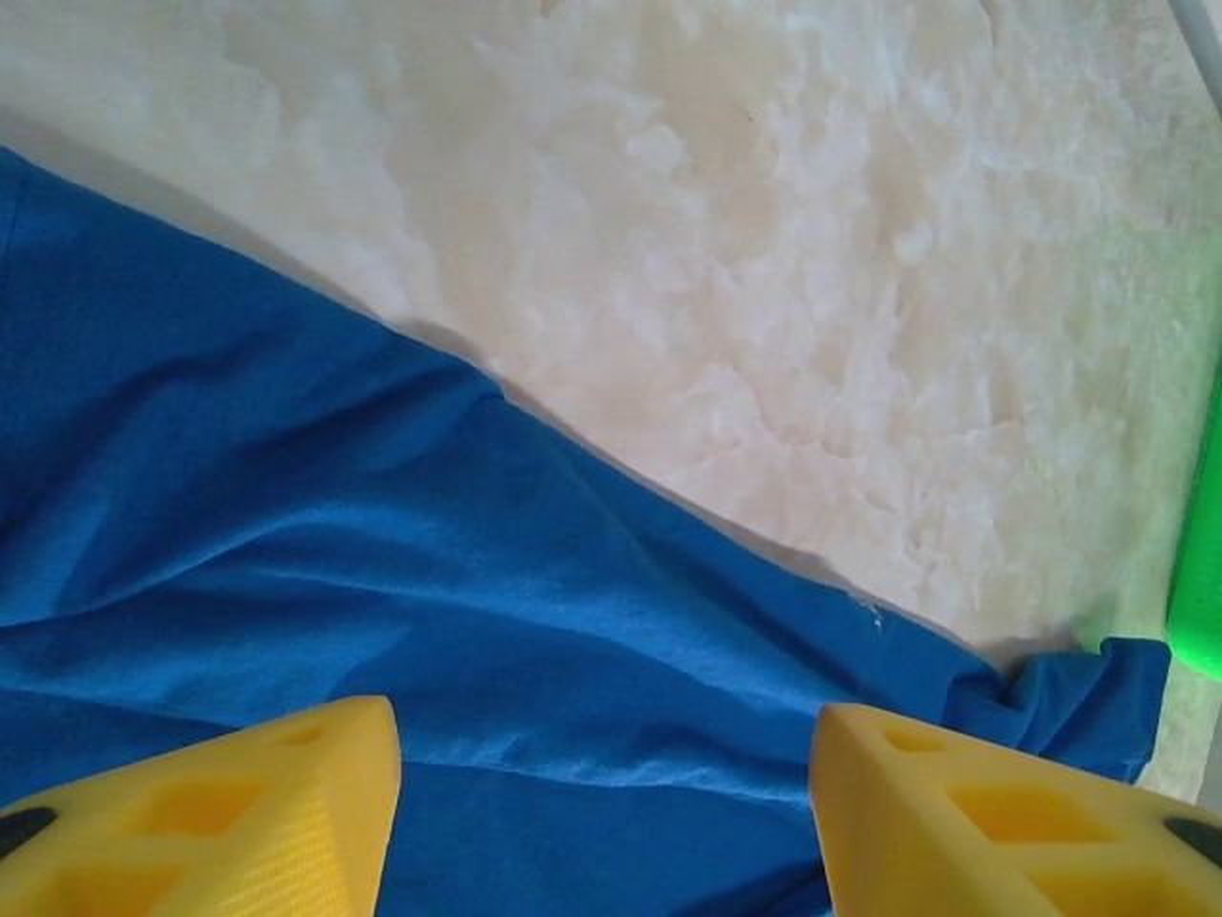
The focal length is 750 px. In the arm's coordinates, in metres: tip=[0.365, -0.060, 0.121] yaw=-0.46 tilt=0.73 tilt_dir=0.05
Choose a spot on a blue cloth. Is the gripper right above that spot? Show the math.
Blue cloth: pixel (273, 507)
Going straight down, the gripper lands at: (351, 581)
Gap right in the image ≈ -0.015 m
Gap up in the image ≈ 0.018 m
Image right, in the arm's axes = (cos(yaw), sin(yaw)) = (cos(-0.46), sin(-0.46)) = (0.896, -0.444)
Image up, in the arm's axes = (-sin(yaw), cos(yaw)) = (0.444, 0.896)
Move = gap right × image right + gap up × image up = -0.015 × (0.896, -0.444) + 0.018 × (0.444, 0.896) = (-0.005, 0.023) m
New position = tip + move = (0.365, -0.060) + (-0.005, 0.023) = (0.360, -0.037) m
Length of the move = √((-0.005)² + 0.023²) = 0.024 m
Lined up (within 0.02 m)? 0.024 ≥ 0.02, so no
